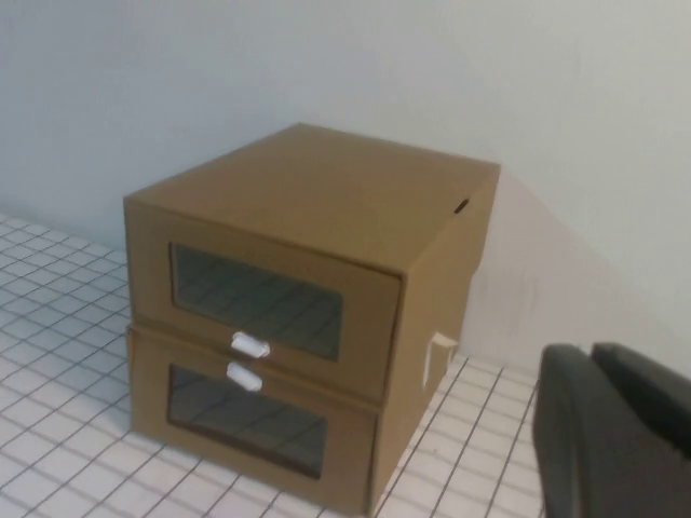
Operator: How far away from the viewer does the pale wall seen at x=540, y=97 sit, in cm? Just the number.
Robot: 75.7
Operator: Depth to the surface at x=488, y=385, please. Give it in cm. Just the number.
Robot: 86.3
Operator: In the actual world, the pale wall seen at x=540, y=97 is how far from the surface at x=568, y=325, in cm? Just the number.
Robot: 29.3
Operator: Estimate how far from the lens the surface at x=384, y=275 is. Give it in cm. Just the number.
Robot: 52.8
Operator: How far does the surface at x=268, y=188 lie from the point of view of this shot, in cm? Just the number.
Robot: 66.3
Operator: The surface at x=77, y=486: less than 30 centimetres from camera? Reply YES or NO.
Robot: NO
